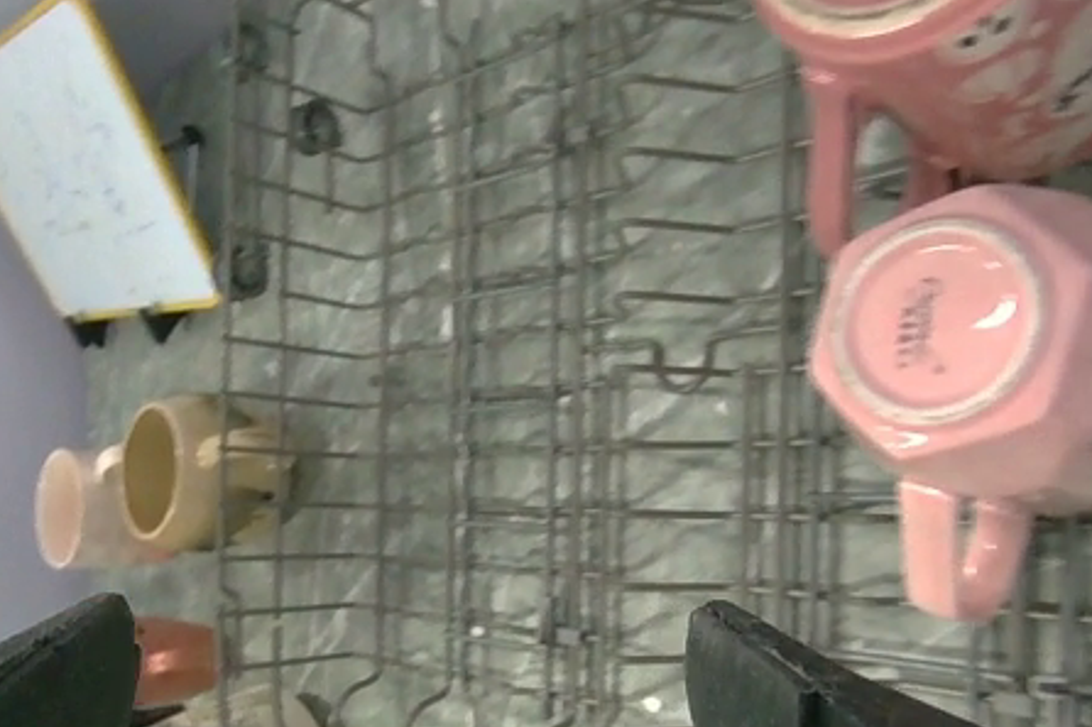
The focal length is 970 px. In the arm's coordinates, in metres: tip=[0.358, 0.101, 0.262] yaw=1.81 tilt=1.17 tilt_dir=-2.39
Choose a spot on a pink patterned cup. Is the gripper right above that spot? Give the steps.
Pink patterned cup: at (1012, 346)
Going straight down, the gripper lands at: (917, 583)
Gap right in the picture ≈ 0.042 m
Gap up in the picture ≈ 0.054 m
Picture right, in the arm's axes = (cos(yaw), sin(yaw)) = (cos(1.81), sin(1.81)) = (-0.237, 0.972)
Picture up, in the arm's axes = (-sin(yaw), cos(yaw)) = (-0.972, -0.237)
Move = gap right · picture right + gap up · picture up = 0.042 · (-0.237, 0.972) + 0.054 · (-0.972, -0.237) = (-0.062, 0.028) m
Target = tip + move = (0.358, 0.101) + (-0.062, 0.028) = (0.296, 0.129) m
Length of the move = √((-0.062)² + 0.028²) = 0.068 m
Lined up (within 0.02 m)? 0.068 ≥ 0.02, so no
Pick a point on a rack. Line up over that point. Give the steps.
Rack: at (517, 143)
Going straight down, the gripper lands at: (917, 583)
Gap right in the picture ≈ -0.221 m
Gap up in the picture ≈ 0.215 m
Picture right, in the arm's axes = (cos(yaw), sin(yaw)) = (cos(1.81), sin(1.81)) = (-0.237, 0.972)
Picture up, in the arm's axes = (-sin(yaw), cos(yaw)) = (-0.972, -0.237)
Move = gap right · picture right + gap up · picture up = -0.221 · (-0.237, 0.972) + 0.215 · (-0.972, -0.237) = (-0.157, -0.266) m
Target = tip + move = (0.358, 0.101) + (-0.157, -0.266) = (0.201, -0.165) m
Length of the move = √((-0.157)² + (-0.266)²) = 0.309 m
Lined up to begin with (within 0.02 m)? 0.309 ≥ 0.02, so no
